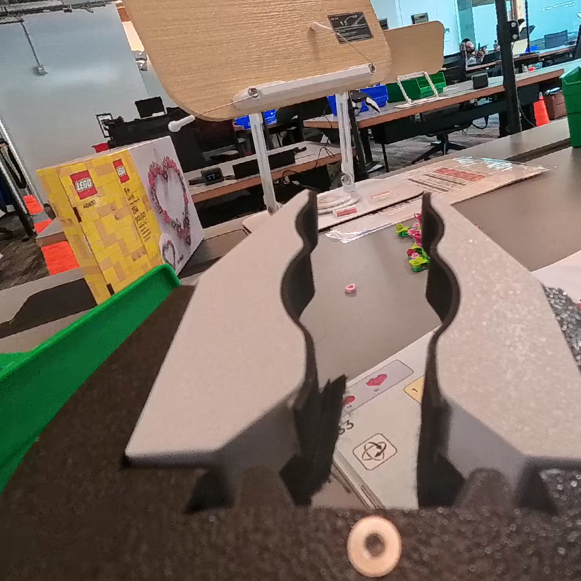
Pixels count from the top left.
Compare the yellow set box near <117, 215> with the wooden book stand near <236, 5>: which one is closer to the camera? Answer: yellow set box
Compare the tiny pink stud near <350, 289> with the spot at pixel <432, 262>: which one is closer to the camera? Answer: spot at pixel <432, 262>
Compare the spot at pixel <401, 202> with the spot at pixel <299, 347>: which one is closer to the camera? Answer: spot at pixel <299, 347>
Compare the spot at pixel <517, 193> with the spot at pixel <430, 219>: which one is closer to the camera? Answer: spot at pixel <430, 219>
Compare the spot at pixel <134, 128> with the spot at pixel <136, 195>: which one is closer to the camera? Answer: spot at pixel <136, 195>
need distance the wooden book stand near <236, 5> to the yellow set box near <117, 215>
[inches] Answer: 11.0
